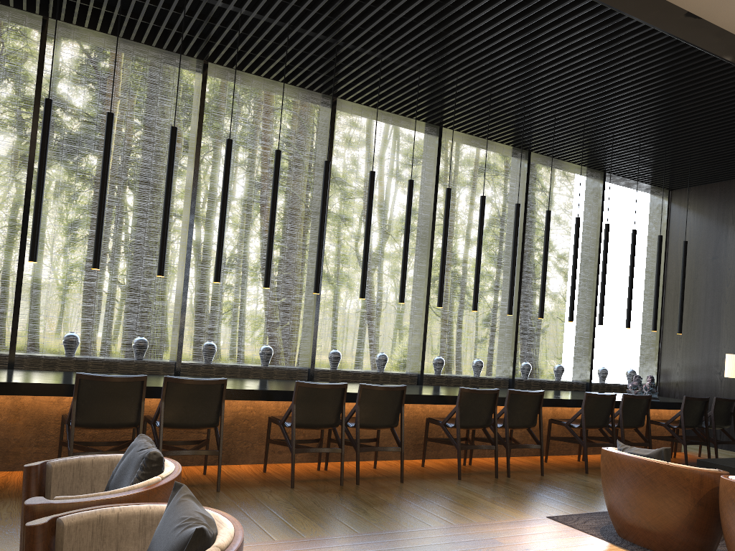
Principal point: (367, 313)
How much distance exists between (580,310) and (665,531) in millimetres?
5740

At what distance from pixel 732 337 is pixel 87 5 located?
904 cm

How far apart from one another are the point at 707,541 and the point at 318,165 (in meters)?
5.50

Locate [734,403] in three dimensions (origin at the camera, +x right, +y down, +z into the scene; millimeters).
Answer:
(4511, 1112, 7808)

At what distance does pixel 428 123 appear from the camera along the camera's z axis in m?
7.94

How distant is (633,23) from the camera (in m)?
5.25

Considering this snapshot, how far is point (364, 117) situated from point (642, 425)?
15.6ft

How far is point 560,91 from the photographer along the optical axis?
6648 mm

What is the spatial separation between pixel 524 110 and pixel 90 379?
17.8 feet

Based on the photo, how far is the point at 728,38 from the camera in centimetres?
566

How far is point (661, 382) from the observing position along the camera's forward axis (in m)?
10.1

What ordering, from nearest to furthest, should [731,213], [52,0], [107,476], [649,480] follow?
[107,476]
[649,480]
[52,0]
[731,213]

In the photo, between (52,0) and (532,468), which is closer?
(52,0)

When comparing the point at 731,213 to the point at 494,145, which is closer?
the point at 494,145

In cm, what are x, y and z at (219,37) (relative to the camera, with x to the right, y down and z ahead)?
(-142, -263, 607)

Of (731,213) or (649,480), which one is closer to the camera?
(649,480)

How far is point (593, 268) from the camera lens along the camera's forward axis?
9488 millimetres

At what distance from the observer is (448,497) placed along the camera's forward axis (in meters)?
5.03

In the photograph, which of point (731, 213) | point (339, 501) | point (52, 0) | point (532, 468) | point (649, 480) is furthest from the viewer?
point (731, 213)

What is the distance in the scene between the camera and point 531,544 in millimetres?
4003

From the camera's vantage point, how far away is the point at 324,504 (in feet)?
14.9

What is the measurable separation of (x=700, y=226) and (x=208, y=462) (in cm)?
816

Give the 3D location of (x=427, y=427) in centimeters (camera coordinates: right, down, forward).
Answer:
(58, 110, 614)
